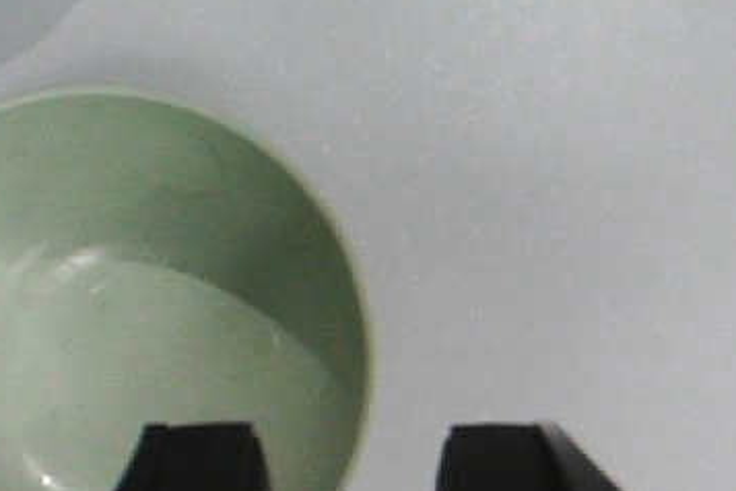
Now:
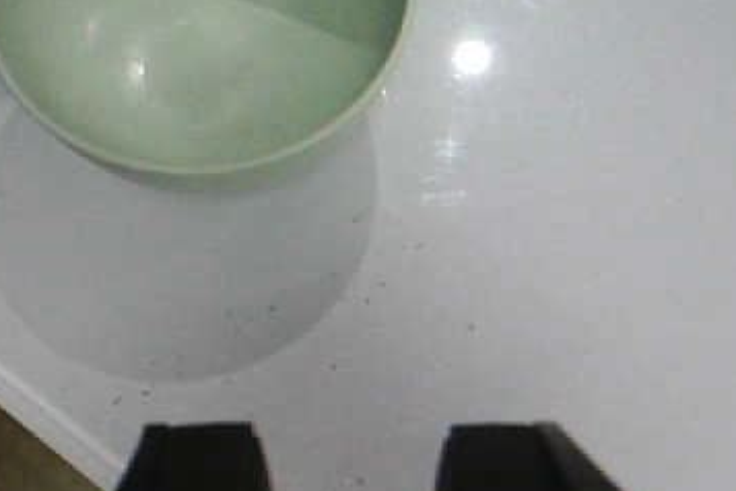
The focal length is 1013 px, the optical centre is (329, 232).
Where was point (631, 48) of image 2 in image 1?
[687, 297]
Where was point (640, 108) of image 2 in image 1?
[695, 390]
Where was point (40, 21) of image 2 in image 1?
out of view
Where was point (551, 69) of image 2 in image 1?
[578, 331]
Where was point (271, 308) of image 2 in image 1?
out of view
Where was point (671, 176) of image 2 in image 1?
out of view
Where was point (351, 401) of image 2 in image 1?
out of view
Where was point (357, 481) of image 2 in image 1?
out of view
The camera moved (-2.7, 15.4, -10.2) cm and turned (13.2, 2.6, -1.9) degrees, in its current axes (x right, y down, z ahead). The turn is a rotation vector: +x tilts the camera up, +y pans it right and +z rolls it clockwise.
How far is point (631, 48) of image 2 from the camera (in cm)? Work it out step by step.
Match in image 1: (687, 297)
Lens distortion: small
With the camera's turn undone = (687, 297) rotated by (-13.2, -2.6, 1.9) degrees = (644, 548)
Shift in y = 548 - 48 = 500 px
Pixels from centre = 548 - 232 = 316 px
Depth = (focal length * move down - pixels from centre * move ahead) / shift = (1013 * 15.4 - 316 * (-10.2)) / 500 = (15600.2 - (-3223.2)) / 500 = 18823.4 / 500 = 37.6 cm
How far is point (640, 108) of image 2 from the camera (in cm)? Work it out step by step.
Match in image 1: (695, 390)
Lens distortion: small
With the camera's turn undone = (695, 390) rotated by (-13.2, -2.6, 1.9) degrees = (656, 650)
Shift in y = 650 - 108 = 542 px
Pixels from centre = 650 - 232 = 418 px
Depth = (focal length * move down - pixels from centre * move ahead) / shift = (1013 * 15.4 - 418 * (-10.2)) / 542 = (15600.2 - (-4263.6)) / 542 = 19863.8 / 542 = 36.6 cm
